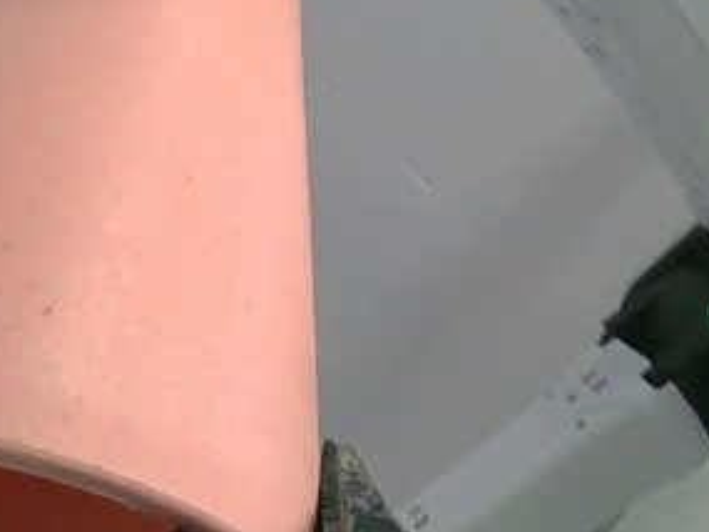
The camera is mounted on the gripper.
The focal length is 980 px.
- Estimate depth: point x=123, y=411.
- About 0.091 m.
- Estimate depth: the cup at x=55, y=237.
- About 0.101 m.
- Estimate depth: point x=105, y=493.
- About 0.087 m.
- Estimate depth: point x=633, y=525.
- About 0.817 m.
